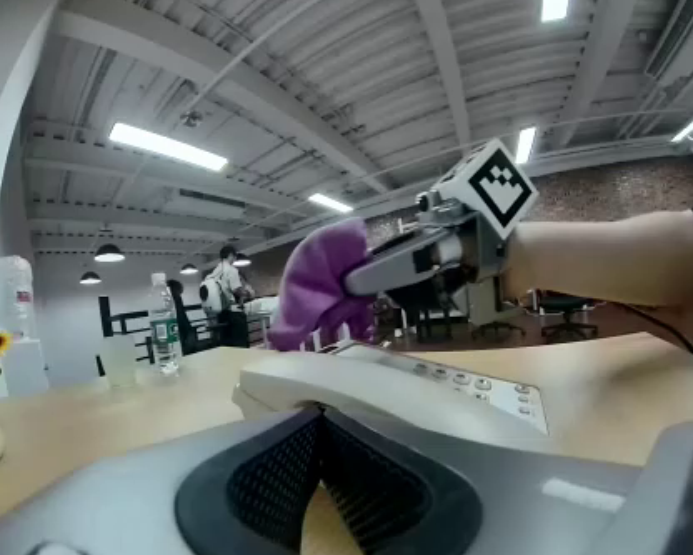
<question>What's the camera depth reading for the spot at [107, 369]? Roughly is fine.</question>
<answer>1 foot, roughly.</answer>
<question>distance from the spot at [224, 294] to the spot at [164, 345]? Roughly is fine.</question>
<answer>They're about 7 feet apart.</answer>
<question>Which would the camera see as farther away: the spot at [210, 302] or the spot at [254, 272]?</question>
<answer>The spot at [254, 272] is further away.</answer>
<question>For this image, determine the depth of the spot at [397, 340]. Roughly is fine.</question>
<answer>It's 12 feet away.</answer>
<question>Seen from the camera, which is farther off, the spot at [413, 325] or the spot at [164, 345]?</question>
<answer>The spot at [413, 325] is further away.</answer>
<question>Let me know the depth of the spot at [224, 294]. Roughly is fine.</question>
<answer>Roughly 8 feet.</answer>
